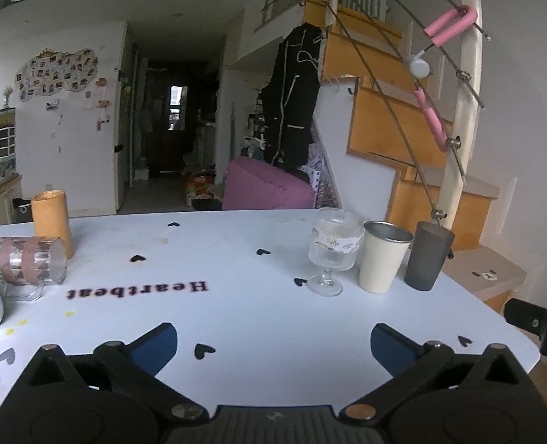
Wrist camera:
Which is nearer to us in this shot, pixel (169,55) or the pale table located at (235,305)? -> the pale table located at (235,305)
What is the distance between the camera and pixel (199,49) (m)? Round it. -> ~3.29m
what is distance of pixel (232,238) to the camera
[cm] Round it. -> ~59cm
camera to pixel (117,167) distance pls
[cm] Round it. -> ~256cm
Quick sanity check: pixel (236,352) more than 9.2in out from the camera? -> yes
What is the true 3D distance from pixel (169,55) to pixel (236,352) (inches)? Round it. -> ~173in
